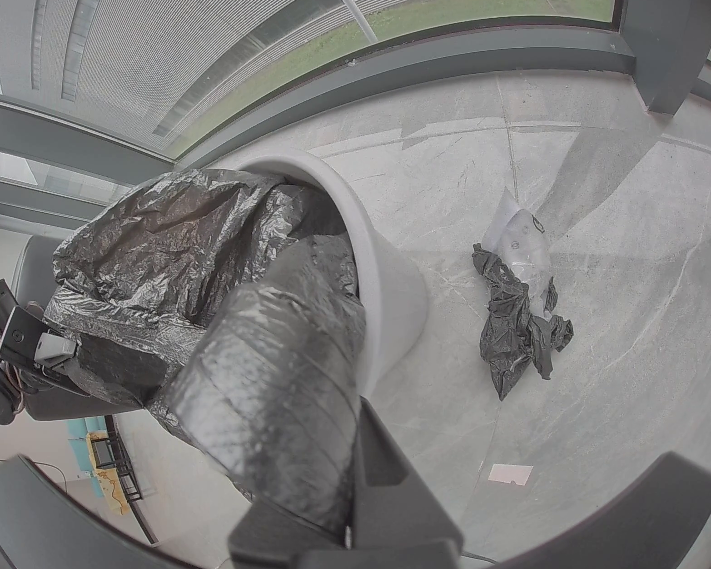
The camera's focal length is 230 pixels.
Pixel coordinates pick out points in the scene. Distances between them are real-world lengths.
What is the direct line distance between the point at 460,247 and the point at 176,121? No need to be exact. 86 cm
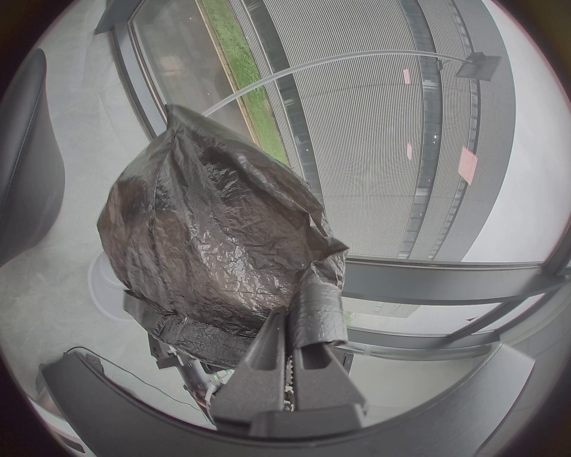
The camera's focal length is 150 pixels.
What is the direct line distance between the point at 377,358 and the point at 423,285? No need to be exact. 194 cm
